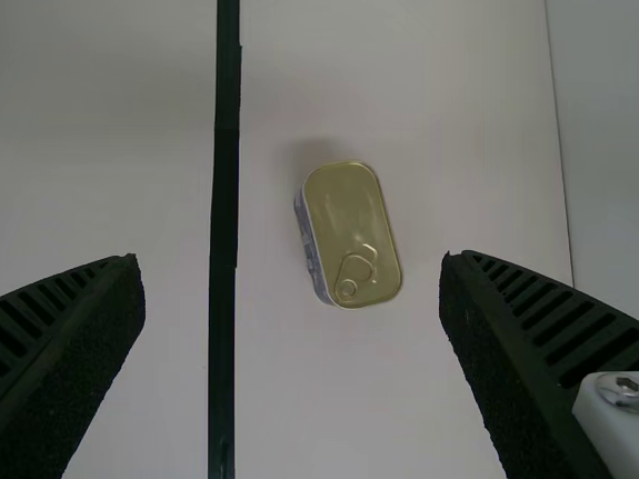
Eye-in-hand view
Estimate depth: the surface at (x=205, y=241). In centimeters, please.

31.9 centimeters.

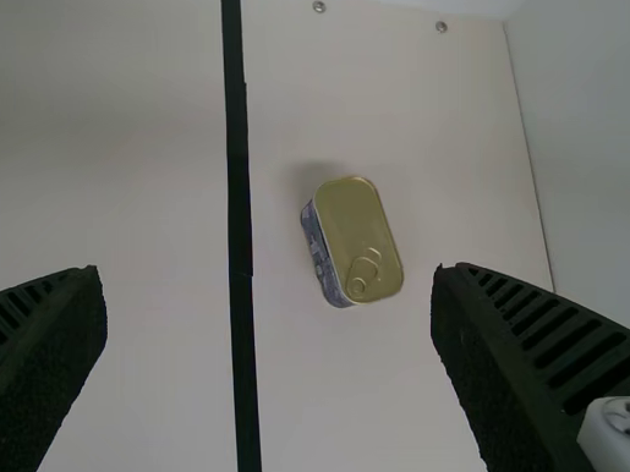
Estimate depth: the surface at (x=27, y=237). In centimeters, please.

34.4 centimeters.

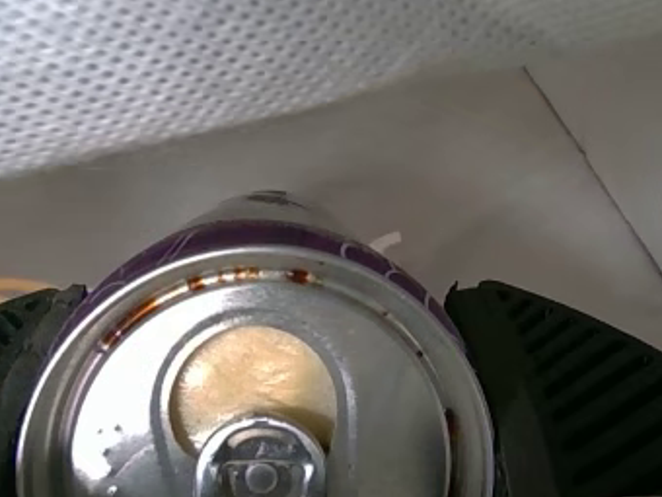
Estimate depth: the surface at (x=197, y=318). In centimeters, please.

8.7 centimeters.

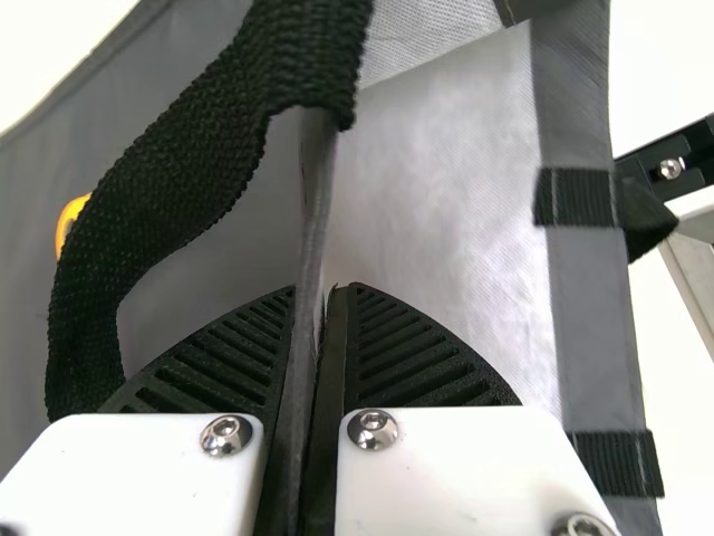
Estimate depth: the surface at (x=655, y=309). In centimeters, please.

45.0 centimeters.

